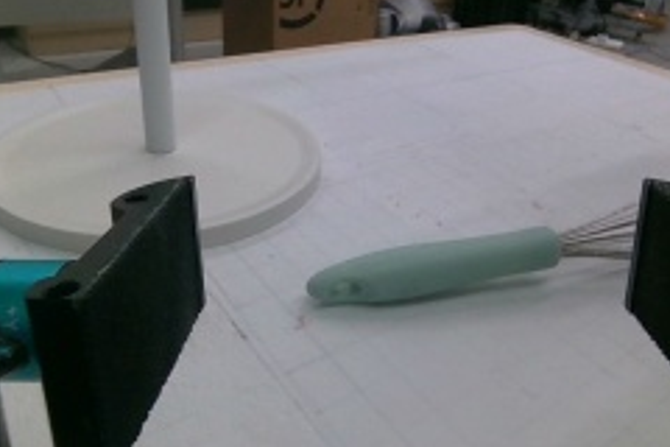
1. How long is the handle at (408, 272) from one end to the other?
around 12.8 centimetres
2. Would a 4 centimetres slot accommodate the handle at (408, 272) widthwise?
yes
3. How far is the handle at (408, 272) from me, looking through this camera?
around 29.0 centimetres
